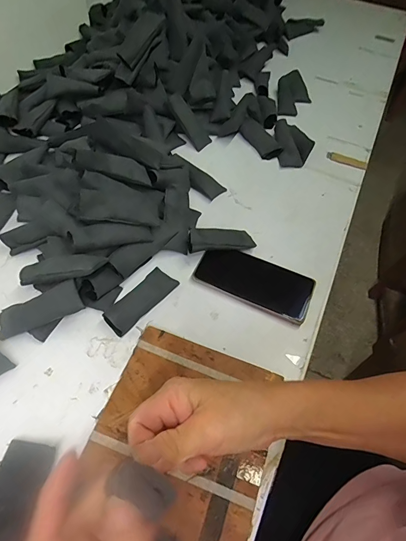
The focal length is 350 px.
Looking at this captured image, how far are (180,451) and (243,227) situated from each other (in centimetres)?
38.5

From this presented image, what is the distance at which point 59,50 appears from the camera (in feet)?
2.568

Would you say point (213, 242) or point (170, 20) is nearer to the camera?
point (213, 242)

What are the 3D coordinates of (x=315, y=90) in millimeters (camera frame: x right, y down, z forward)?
(250, -401, 780)

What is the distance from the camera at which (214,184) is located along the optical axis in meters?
0.598

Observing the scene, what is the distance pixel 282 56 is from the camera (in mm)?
900

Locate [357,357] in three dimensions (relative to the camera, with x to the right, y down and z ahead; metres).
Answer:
(0.560, 0.315, 1.264)

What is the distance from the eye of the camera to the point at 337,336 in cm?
130.5

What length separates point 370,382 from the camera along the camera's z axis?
0.290 m

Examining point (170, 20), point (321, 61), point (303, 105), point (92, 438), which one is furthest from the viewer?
point (321, 61)

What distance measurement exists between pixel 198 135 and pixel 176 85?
0.369ft

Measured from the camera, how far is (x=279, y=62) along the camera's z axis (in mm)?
907

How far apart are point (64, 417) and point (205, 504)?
172 millimetres

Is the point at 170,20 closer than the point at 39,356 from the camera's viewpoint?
No

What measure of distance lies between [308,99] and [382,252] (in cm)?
100.4

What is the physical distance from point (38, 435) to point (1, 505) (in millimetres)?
66

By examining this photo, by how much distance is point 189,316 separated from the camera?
1.527 feet

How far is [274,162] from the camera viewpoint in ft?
2.154

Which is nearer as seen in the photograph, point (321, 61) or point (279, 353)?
point (279, 353)

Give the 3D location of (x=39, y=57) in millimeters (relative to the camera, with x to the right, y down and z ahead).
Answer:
(-348, -454, 745)

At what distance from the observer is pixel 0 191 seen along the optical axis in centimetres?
55.3

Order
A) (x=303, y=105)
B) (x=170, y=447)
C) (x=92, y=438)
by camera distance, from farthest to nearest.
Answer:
(x=303, y=105)
(x=92, y=438)
(x=170, y=447)

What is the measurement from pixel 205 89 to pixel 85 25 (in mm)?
395
